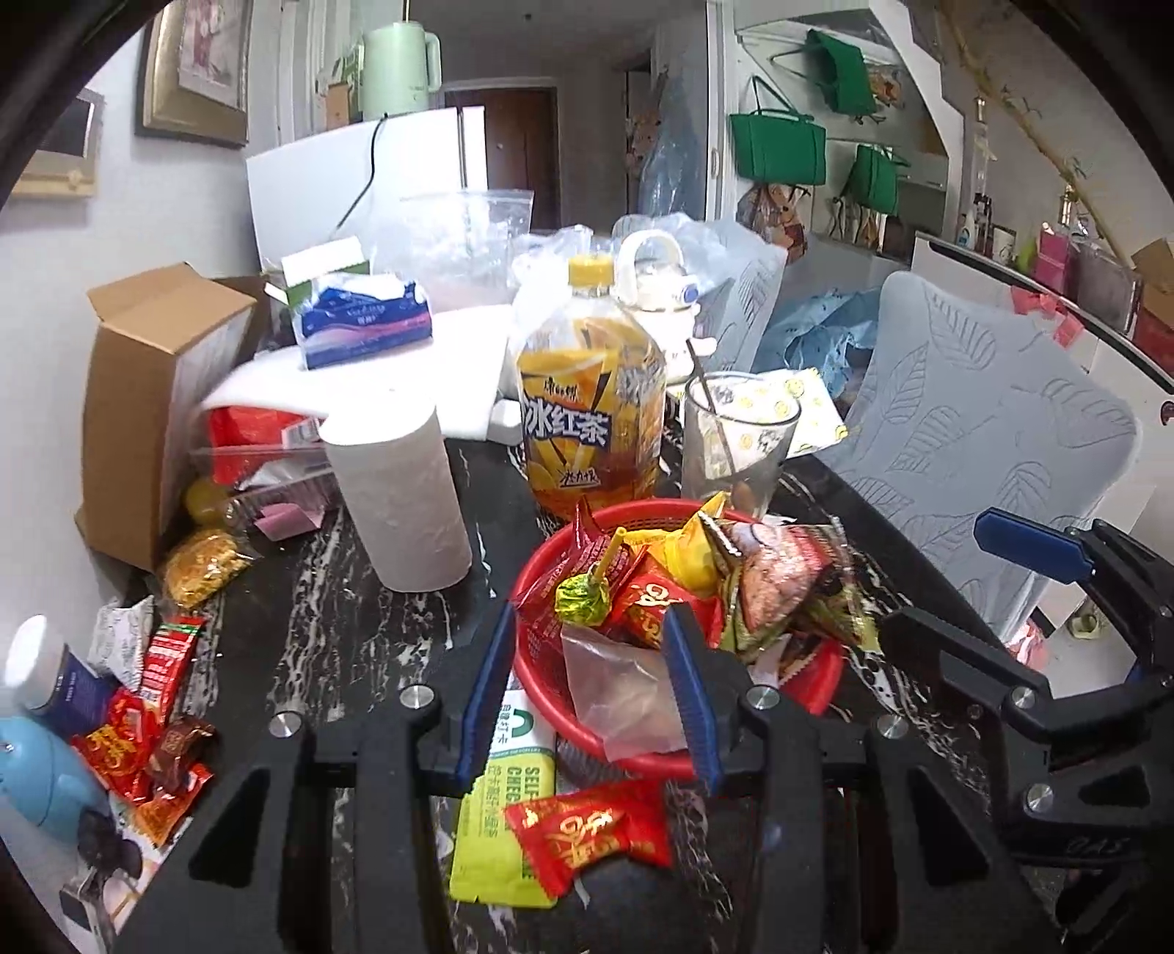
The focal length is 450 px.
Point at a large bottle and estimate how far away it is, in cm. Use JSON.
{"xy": [588, 369], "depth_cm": 26.9}
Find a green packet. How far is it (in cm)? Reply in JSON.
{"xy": [491, 869], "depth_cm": 16.0}
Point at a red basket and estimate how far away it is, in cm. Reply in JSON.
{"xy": [540, 667], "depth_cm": 20.6}
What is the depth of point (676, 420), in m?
0.479
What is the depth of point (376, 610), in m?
0.294
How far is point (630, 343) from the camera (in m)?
0.272
